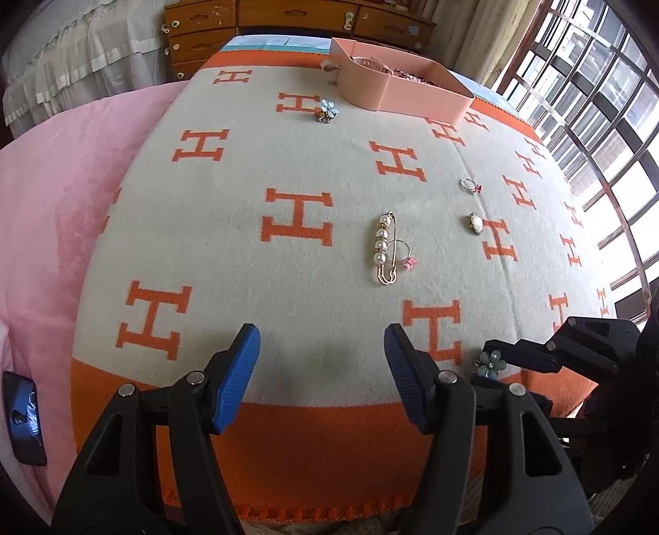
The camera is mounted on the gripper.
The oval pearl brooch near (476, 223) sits one hundred eighty-three millimetres from the camera.
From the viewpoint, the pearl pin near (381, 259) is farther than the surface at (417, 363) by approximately seventy-three millimetres.
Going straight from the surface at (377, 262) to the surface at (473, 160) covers one hundred ninety-five millimetres.
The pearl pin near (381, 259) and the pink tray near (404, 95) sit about one hundred ninety-nine millimetres from each other.
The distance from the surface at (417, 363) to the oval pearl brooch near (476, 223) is one hundred fifty-three millimetres.
